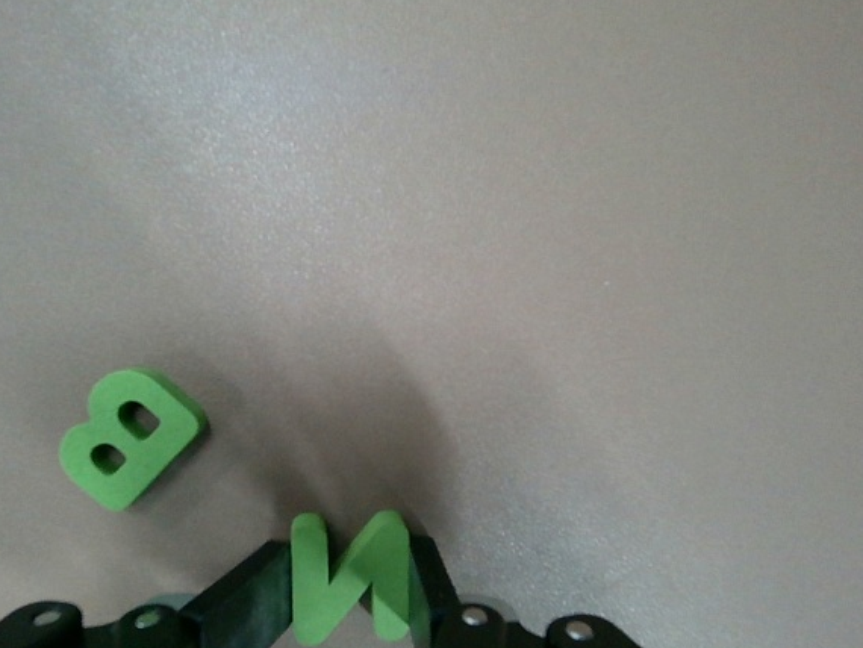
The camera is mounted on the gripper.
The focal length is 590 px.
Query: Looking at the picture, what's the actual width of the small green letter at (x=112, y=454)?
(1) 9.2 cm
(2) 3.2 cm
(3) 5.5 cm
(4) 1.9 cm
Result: 2
